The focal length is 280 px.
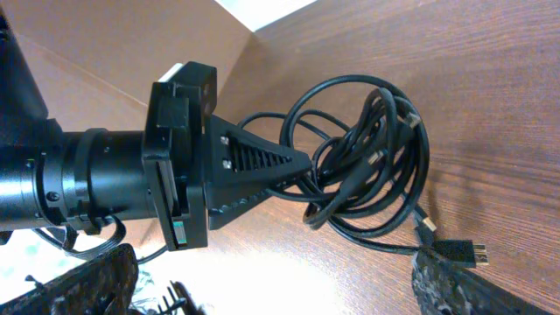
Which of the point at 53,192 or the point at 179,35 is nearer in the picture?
the point at 53,192

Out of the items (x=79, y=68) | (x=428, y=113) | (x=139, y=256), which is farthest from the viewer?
(x=139, y=256)

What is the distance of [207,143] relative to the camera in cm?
17.3

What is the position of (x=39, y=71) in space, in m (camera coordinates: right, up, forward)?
(-0.605, 0.218, 0.716)

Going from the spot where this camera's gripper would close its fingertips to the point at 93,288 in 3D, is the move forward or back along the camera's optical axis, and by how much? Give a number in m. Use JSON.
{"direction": "back", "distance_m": 0.023}

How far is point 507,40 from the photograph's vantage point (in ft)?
0.995

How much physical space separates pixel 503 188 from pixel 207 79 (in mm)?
269

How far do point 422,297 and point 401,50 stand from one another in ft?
1.336

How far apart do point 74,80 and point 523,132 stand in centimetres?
93.5

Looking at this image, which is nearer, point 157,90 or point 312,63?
point 157,90

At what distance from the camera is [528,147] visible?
0.806ft

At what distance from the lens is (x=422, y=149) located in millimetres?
152

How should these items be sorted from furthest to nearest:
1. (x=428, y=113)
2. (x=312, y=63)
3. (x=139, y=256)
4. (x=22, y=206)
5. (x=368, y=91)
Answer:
(x=139, y=256)
(x=312, y=63)
(x=368, y=91)
(x=428, y=113)
(x=22, y=206)

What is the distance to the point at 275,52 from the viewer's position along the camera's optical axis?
769mm

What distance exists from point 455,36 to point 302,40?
0.382 meters

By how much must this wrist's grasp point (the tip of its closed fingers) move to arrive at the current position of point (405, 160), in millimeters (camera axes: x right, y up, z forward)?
(70, 33, 61)

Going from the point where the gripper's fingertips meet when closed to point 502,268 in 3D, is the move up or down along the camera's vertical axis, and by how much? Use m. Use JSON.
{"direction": "down", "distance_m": 0.053}

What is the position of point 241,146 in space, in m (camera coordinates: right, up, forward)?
(-0.024, 0.007, 0.196)

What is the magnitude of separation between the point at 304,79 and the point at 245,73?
0.326 meters

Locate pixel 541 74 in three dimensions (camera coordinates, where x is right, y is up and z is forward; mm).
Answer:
(247, 77, 264)

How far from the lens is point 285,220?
1.429ft

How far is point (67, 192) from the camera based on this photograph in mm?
146

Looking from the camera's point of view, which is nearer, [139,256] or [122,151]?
[122,151]

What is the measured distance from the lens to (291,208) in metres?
0.437

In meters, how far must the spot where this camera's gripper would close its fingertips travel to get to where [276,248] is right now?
0.343

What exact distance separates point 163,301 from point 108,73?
2.038 ft

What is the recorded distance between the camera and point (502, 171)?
25.2 centimetres
